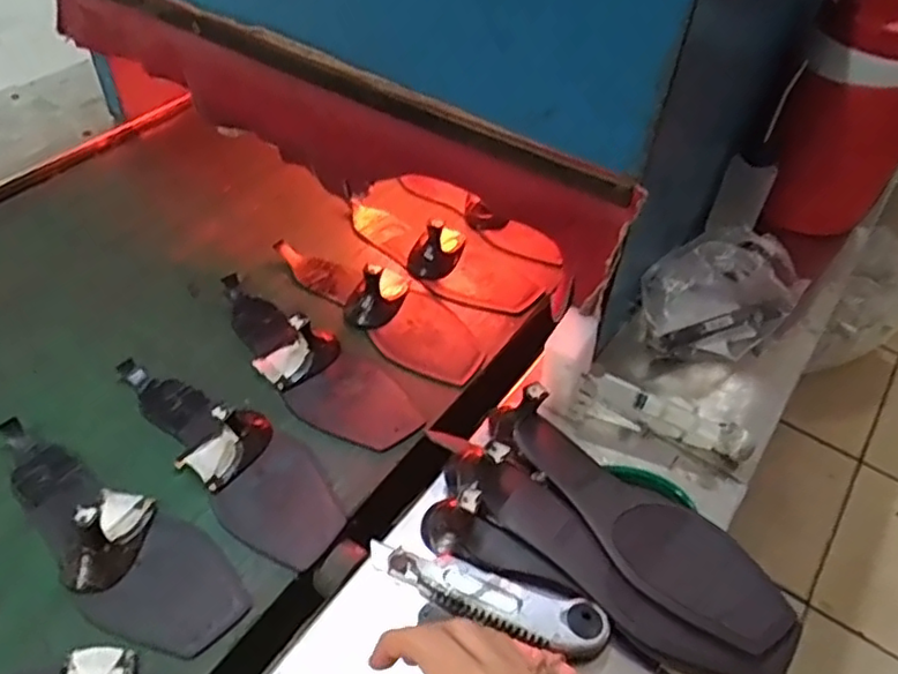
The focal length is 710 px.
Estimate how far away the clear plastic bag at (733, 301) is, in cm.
62.4
